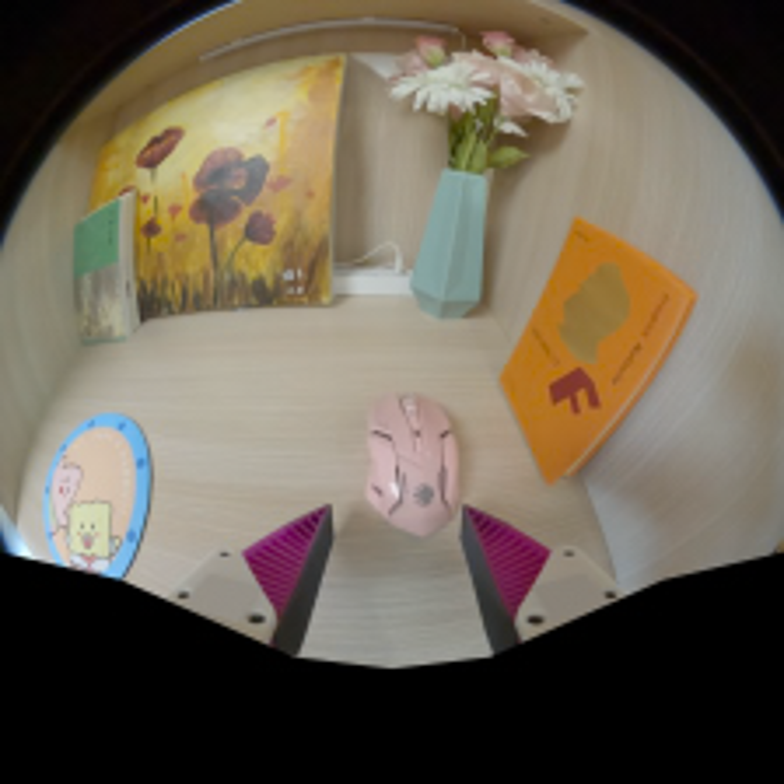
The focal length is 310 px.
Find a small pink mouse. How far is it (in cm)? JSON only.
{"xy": [411, 477], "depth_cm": 19.1}
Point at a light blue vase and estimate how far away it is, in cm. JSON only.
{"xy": [449, 264], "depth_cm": 33.2}
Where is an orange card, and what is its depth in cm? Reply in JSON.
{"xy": [607, 313], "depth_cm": 16.7}
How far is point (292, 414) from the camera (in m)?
0.264
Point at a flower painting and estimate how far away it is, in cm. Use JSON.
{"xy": [232, 176], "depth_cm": 28.1}
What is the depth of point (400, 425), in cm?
21.8
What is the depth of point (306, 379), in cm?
29.7
